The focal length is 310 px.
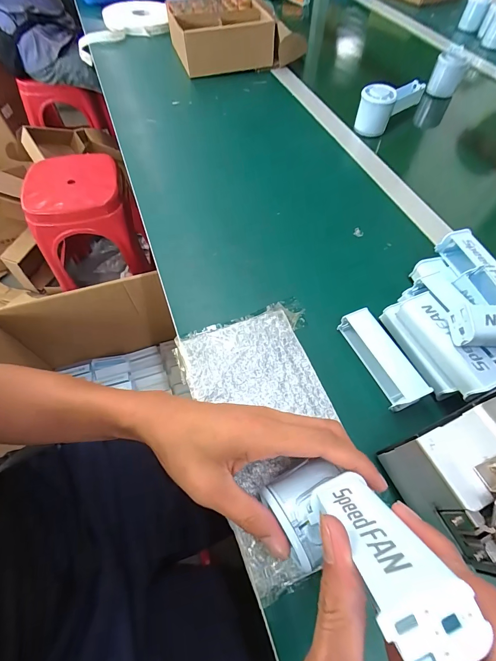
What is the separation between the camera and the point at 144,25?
0.732m

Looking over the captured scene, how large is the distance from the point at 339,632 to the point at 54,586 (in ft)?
1.120

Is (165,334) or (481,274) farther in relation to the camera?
(165,334)

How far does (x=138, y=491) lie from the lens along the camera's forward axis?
0.420m

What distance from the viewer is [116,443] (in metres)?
0.459

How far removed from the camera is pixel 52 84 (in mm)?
1229

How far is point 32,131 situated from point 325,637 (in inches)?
58.54

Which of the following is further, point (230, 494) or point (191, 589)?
point (191, 589)

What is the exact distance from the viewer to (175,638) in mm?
408

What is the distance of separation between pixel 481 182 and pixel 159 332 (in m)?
1.655

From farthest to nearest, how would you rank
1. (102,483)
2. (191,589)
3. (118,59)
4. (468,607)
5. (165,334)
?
(165,334) > (118,59) > (191,589) > (102,483) > (468,607)

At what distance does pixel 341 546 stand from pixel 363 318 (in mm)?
232

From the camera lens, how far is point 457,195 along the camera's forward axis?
5.216 ft

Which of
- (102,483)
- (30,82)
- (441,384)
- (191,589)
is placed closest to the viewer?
(441,384)

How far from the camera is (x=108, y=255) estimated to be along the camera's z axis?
1.347 meters

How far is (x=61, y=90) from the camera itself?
4.094ft

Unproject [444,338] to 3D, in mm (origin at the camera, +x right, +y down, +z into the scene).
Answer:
(177, 7, 280)

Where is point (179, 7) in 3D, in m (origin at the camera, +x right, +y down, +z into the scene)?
(-0.137, -0.649, 0.626)

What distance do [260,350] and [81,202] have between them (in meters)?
0.810

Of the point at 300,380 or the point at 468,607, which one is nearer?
the point at 468,607

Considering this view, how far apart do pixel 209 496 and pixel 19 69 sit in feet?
5.621

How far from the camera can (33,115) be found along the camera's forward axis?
1.351 meters

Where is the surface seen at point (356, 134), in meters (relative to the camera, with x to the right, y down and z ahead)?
(0.198, -0.357, 0.569)
